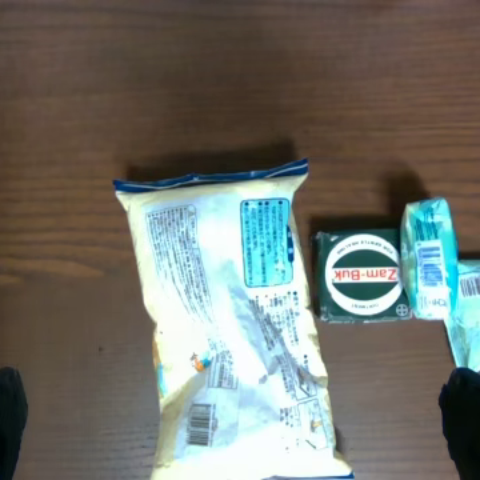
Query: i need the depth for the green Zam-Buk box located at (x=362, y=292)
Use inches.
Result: The green Zam-Buk box located at (x=362, y=292) sits about 11.6 inches away.
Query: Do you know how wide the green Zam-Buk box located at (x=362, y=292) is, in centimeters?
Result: Approximately 5.5 centimeters.
